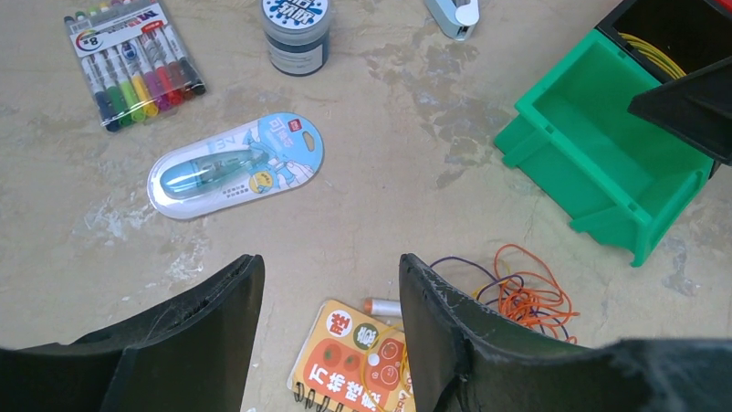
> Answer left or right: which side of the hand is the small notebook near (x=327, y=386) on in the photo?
left
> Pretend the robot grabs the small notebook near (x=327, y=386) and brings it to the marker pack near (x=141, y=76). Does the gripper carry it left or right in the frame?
left
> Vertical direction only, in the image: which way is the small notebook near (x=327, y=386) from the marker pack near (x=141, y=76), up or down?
down
